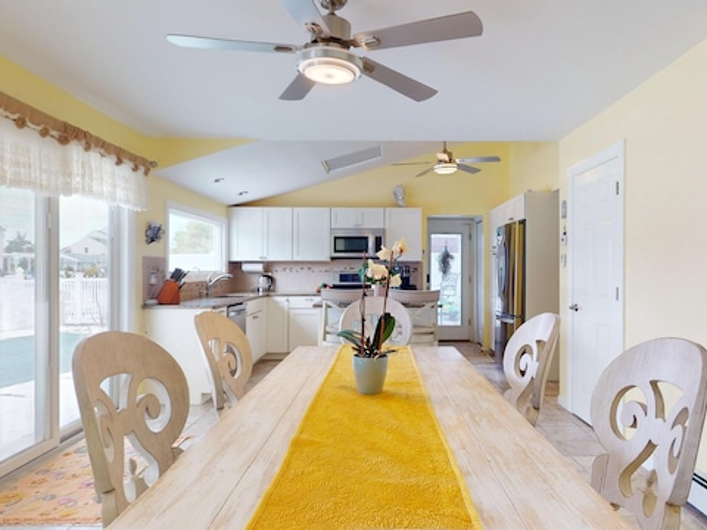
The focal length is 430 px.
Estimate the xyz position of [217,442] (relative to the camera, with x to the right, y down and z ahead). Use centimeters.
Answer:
(-32, 43, 105)

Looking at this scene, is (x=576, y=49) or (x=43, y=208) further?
(x=43, y=208)

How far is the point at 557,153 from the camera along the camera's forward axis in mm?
4315

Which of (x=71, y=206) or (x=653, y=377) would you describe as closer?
(x=653, y=377)

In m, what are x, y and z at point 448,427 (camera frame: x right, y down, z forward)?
(0.26, 0.44, 1.14)

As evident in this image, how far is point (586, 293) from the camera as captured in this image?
3.20 m

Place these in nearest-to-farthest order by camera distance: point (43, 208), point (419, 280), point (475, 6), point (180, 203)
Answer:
point (475, 6) < point (43, 208) < point (180, 203) < point (419, 280)

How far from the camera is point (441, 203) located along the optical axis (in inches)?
242

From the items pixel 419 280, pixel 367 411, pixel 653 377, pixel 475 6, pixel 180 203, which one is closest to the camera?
pixel 653 377

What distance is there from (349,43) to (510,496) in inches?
61.0

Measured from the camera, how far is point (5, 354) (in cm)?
251

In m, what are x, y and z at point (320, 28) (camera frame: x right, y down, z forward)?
(-0.12, -0.85, 1.55)

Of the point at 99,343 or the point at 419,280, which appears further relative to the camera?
the point at 419,280

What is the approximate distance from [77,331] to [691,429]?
11.2 ft

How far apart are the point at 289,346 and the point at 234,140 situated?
2.81 metres

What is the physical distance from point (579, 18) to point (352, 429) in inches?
74.8

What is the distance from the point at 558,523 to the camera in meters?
0.70

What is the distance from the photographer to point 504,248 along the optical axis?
469 cm

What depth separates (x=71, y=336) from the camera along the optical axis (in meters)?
3.03

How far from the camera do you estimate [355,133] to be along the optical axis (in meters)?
3.58

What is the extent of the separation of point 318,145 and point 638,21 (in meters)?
2.86

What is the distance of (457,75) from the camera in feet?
7.93

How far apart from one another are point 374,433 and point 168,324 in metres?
3.09
